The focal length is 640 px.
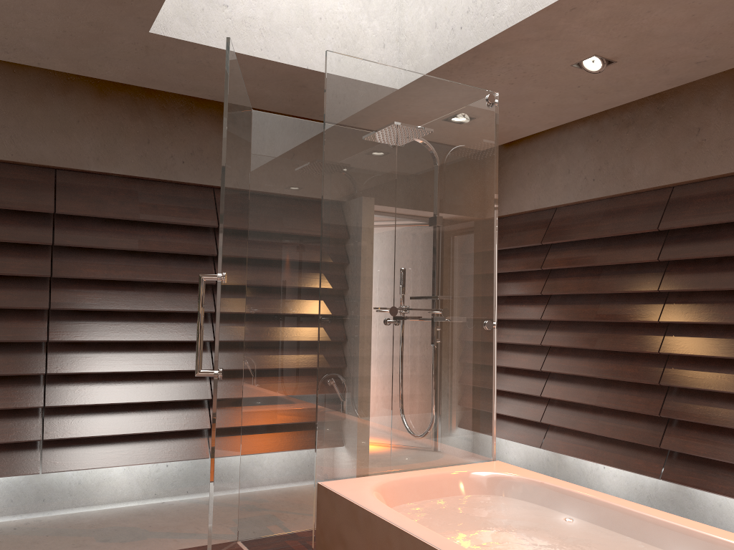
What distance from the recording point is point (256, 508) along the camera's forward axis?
3229mm

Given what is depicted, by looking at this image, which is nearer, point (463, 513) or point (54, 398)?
point (463, 513)

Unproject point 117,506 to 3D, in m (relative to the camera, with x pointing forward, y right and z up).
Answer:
(3.93, -1.54, -1.43)

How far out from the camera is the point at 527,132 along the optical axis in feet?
15.2

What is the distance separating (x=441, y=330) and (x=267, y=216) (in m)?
1.15

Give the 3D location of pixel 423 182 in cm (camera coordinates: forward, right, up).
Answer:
(275, 25, 40)

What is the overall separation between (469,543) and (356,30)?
2.85 meters

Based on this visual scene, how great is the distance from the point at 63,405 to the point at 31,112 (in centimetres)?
175

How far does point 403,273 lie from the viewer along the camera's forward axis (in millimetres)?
2680

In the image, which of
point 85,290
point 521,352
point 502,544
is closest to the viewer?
point 502,544

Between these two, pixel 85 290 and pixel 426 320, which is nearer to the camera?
pixel 426 320

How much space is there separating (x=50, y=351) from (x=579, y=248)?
3.54 meters

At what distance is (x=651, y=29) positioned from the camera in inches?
116

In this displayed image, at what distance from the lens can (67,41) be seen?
10.6ft

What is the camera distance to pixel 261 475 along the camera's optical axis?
10.7 ft

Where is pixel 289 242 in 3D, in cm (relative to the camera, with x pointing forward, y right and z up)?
(339, -41, 17)

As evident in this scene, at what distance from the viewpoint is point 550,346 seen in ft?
15.7

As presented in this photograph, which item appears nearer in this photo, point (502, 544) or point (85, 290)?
point (502, 544)

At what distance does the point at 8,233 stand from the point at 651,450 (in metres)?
4.07

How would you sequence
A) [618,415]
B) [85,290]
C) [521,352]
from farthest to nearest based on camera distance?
[521,352]
[618,415]
[85,290]

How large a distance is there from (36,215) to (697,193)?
3.96 meters

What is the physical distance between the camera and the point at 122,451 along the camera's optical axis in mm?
3911

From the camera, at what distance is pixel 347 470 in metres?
2.51
